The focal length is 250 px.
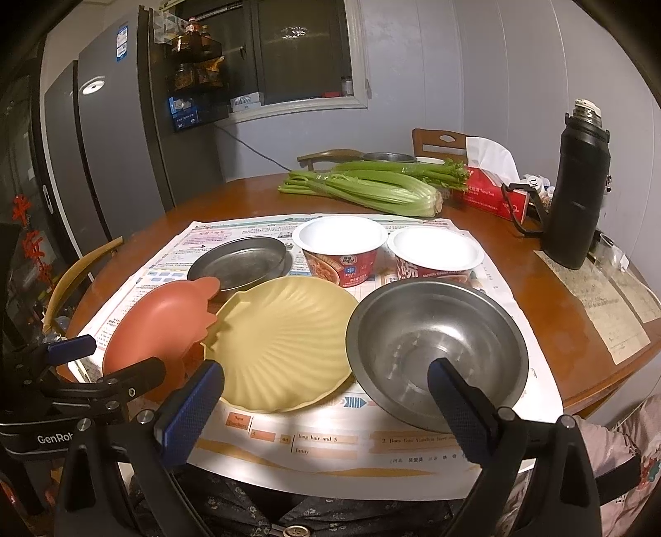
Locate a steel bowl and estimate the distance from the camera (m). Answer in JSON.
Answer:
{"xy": [437, 342], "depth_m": 0.216}

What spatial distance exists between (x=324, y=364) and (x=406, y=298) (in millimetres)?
93

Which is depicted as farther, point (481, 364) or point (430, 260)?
point (430, 260)

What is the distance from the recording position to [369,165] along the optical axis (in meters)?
0.570

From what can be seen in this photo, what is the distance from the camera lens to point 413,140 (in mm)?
1099

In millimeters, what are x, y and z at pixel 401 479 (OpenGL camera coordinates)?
(50, -128, -129)

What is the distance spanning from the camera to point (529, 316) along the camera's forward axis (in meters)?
0.228

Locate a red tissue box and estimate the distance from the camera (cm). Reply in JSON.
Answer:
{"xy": [490, 194], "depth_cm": 43.0}

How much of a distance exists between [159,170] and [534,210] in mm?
1301

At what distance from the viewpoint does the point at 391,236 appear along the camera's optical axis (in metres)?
0.274

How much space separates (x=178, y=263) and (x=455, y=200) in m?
0.590

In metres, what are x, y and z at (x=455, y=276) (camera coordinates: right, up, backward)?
(0.122, 0.011, -0.222)

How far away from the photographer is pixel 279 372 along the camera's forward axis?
0.666 feet

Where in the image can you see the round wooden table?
(577, 326)

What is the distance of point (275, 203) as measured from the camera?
55.2cm

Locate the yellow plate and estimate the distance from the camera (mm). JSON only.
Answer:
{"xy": [281, 338], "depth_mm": 232}

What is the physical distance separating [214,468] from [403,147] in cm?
162.5

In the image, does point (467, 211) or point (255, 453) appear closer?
point (255, 453)

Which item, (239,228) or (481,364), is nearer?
(481,364)

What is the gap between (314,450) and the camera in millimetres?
153

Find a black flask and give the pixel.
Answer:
(577,190)

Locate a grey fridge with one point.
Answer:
(103,124)

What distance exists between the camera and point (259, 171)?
4.713 feet
